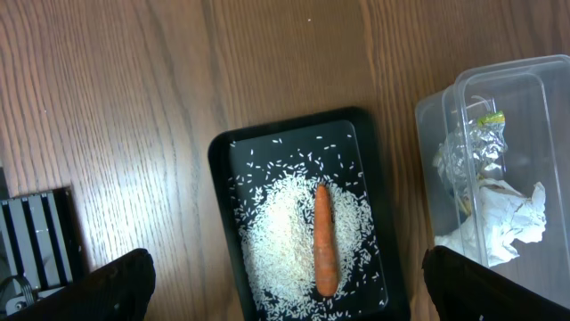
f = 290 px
**Current distance from fingertips to the black tray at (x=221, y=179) (millimetres)? Tell me briefly.**
Looks like 264 millimetres.

**am i left of the carrot
Answer yes or no.**
Yes.

**How far does the hand need to go straight ahead to be even with the carrot (millimetres)? Tell me briefly.**
About 199 millimetres.

